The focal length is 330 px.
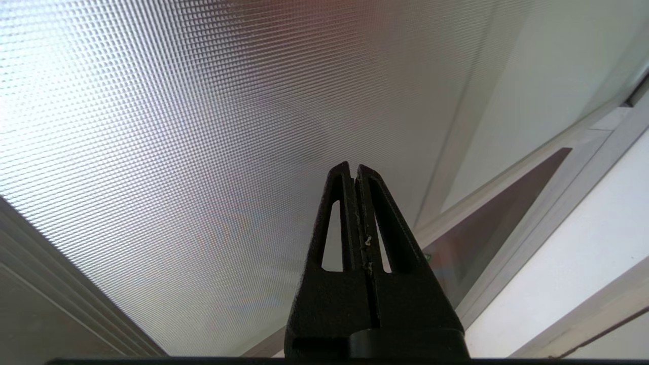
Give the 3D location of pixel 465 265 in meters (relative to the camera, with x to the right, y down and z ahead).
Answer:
(0.311, 0.185, 0.720)

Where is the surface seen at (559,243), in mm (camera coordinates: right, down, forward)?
(428, 113, 592)

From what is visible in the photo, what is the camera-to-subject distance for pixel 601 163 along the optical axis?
18.91 inches

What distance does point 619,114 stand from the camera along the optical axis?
42.0cm

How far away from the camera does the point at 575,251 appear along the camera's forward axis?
54.9 centimetres

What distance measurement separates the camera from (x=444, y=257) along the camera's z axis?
70.5 centimetres

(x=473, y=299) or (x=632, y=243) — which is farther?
(x=473, y=299)

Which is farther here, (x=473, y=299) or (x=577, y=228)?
(x=473, y=299)

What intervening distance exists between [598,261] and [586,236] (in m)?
0.044

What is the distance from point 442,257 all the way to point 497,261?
0.115m

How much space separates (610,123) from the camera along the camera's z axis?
43.1 centimetres

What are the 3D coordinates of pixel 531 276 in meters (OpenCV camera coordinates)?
(0.429, 0.196, 0.672)

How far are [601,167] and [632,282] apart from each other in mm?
165

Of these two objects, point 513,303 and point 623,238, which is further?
point 513,303

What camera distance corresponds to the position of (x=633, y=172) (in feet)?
1.480

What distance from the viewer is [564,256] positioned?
574 mm

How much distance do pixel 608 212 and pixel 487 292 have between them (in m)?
0.381

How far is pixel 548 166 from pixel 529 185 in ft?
0.143

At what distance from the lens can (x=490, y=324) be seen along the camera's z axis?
829mm

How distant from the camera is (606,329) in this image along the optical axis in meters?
0.522

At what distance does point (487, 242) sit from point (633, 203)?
0.244 metres
